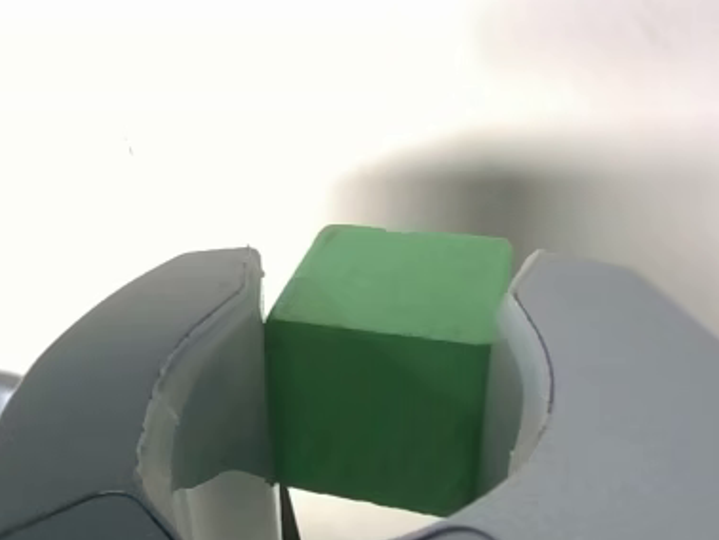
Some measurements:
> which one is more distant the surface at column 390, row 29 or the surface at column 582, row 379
That's the surface at column 390, row 29.
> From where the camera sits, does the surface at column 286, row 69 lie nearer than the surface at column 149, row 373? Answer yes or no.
no
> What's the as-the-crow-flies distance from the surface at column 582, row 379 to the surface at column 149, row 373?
About 1.9 inches apart.
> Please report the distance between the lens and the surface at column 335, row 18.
The depth is 9.1 inches.
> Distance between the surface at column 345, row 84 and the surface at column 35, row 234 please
I'd say 5.5 inches.
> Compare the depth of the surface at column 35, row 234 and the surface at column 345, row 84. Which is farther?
The surface at column 35, row 234 is further.
